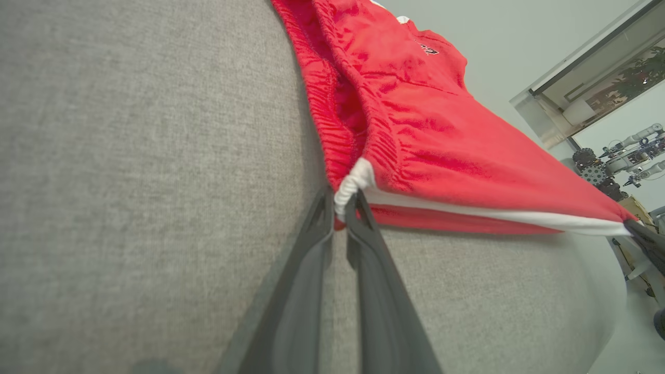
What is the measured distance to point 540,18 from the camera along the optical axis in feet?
2.461

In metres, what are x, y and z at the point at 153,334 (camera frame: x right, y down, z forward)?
(-0.050, 0.044, 0.069)

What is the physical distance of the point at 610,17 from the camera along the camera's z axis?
769mm

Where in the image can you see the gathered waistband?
(348, 189)

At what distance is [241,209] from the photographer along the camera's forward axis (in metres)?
0.097

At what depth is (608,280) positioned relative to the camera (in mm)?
319

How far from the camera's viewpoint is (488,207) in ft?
0.527

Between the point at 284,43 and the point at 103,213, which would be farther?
the point at 284,43

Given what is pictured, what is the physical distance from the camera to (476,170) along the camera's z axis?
169 mm

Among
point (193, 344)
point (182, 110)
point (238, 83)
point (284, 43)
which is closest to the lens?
point (193, 344)

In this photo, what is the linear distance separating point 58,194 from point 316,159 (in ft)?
0.305

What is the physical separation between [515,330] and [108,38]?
0.878 ft

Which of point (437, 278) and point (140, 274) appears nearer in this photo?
point (140, 274)

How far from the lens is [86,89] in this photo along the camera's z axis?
0.088 m

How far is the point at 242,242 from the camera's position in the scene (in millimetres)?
92

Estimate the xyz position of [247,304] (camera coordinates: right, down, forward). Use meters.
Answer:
(-0.028, 0.042, 0.084)

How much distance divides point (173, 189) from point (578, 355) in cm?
32.4

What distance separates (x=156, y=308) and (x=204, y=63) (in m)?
0.106
